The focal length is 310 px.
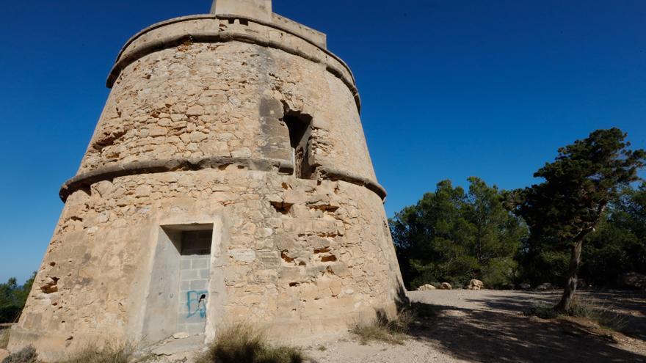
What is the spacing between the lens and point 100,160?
5281 millimetres

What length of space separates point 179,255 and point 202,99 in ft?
8.19

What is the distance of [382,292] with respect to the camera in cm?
541

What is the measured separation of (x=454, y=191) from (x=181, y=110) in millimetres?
14789

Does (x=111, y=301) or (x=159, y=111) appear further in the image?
(x=159, y=111)

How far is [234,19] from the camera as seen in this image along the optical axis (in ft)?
19.2

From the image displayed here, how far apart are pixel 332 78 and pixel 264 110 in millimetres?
2196

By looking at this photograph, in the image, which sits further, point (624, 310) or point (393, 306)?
point (624, 310)

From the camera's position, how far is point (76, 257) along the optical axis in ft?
14.8

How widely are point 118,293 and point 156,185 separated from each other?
4.91 ft

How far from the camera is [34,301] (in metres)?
4.55

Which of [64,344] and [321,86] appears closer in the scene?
[64,344]

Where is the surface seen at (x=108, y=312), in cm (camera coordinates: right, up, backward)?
(-276, -168, -403)

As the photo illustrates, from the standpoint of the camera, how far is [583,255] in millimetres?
13453

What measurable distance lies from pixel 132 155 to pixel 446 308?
7559 millimetres

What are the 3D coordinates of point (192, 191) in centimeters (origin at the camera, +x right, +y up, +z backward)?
(-188, -15, -452)

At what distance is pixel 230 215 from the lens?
14.5 feet

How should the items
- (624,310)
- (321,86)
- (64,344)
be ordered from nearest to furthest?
(64,344), (321,86), (624,310)

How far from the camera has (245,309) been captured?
4059mm

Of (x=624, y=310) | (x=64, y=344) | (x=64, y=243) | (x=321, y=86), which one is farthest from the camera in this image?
(x=624, y=310)

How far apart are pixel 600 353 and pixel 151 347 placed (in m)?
6.01

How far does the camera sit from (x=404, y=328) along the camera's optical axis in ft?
17.0

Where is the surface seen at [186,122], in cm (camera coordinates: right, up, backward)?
(-217, 94, -500)
